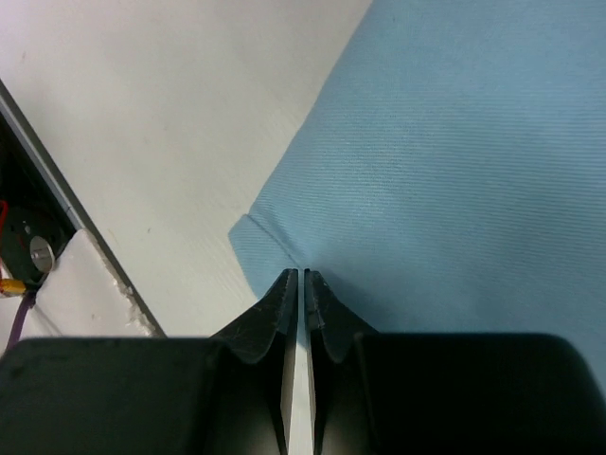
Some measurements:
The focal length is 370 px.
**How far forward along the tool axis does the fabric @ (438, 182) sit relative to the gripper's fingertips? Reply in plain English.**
The axial distance from the jaws to the fabric @ (438, 182) is 2.4 cm.

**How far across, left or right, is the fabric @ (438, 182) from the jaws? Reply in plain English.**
The side-to-side move that centers the gripper on the fabric @ (438, 182) is 5.3 cm right.

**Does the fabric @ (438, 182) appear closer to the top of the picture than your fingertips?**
Yes.

